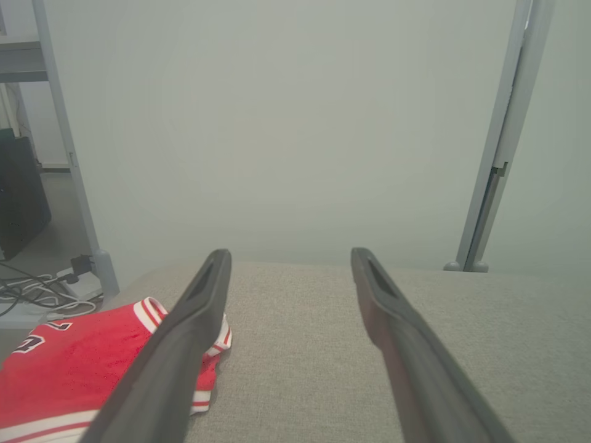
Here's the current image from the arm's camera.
Input: Who is nearer to the camera, the jersey near [81, 370] or pixel [17, 335]? Return JSON.
Output: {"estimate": "jersey near [81, 370]"}
Input: Which sits closer to the camera, pixel [202, 155] or pixel [38, 314], in this frame? Return JSON.
Output: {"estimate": "pixel [202, 155]"}
Input: In this image, which is closer: pixel [163, 157] or pixel [335, 390]? Return JSON.
Output: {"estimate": "pixel [335, 390]"}
Input: Does pixel [60, 202] appear closer to the camera than pixel [254, 410] in this picture? Return JSON.
Output: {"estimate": false}
Input: Please give distance of the jersey near [81, 370] from pixel [60, 202]. [centimeters] Return JSON.
Output: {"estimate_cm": 242.9}
